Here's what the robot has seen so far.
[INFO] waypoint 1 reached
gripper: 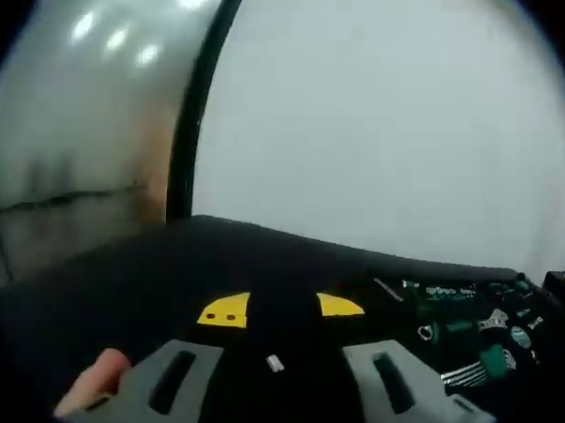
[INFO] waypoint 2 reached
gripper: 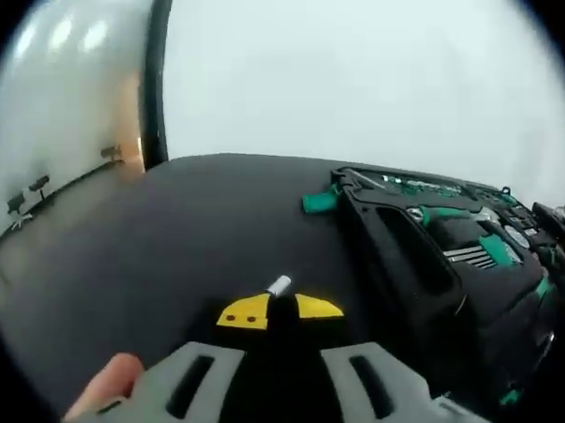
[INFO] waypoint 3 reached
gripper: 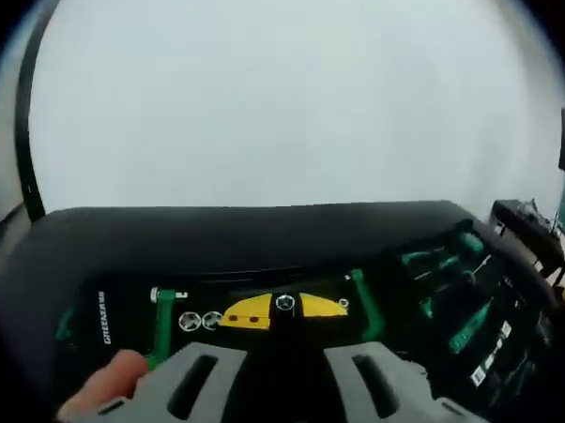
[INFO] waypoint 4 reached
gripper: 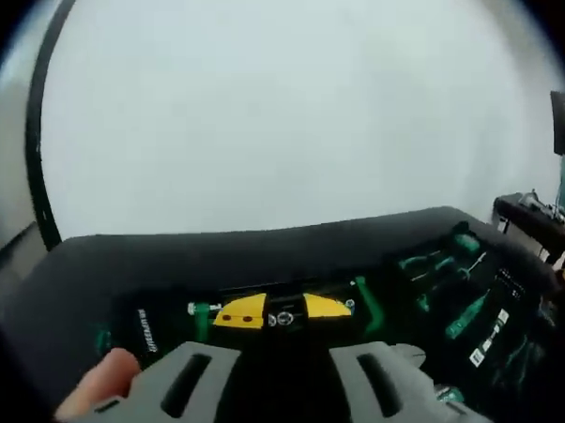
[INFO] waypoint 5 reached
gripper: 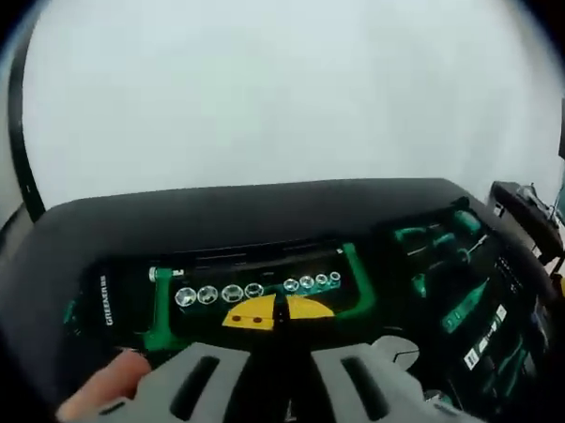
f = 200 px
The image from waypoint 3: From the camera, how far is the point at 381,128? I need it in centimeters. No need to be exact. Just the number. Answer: 34
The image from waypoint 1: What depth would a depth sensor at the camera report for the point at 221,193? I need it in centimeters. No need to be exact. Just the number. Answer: 51
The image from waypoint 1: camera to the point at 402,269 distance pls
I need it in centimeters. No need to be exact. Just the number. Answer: 31
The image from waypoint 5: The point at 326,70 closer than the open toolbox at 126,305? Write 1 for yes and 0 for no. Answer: 0
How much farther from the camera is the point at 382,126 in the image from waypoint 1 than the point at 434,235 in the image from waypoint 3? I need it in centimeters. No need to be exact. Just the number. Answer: 17
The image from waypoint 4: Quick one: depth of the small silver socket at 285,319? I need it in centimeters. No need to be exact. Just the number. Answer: 15
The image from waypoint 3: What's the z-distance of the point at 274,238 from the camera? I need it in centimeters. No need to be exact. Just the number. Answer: 24
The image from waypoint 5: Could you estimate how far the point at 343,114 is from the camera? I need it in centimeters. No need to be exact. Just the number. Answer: 32
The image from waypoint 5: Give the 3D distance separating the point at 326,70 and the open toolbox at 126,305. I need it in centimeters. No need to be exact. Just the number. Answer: 41
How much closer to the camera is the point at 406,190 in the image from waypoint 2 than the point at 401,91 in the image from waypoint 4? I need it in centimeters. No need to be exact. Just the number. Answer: 12
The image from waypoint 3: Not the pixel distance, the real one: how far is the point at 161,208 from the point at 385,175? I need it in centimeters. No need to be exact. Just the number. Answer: 46
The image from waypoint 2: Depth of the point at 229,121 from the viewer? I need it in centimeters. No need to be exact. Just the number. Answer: 45
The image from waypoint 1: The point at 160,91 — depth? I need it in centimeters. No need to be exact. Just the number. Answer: 35
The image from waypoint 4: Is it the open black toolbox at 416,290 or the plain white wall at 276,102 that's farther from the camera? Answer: plain white wall
